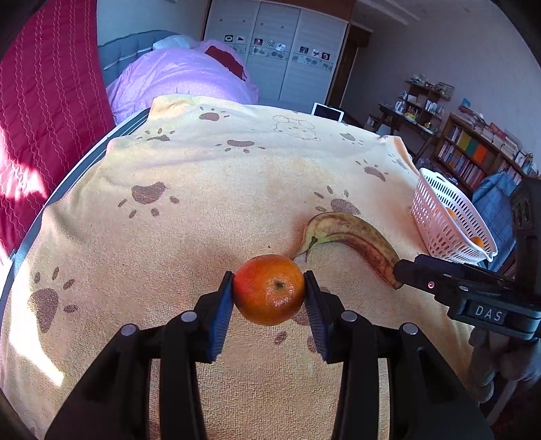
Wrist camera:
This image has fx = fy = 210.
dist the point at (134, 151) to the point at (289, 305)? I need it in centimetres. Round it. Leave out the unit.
29
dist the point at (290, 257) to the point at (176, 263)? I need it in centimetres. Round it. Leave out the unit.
10
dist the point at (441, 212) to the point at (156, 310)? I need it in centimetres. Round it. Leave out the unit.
31
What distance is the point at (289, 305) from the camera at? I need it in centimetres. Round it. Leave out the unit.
10
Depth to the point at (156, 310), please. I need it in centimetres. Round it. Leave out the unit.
13
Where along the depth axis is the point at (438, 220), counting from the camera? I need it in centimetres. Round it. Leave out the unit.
21
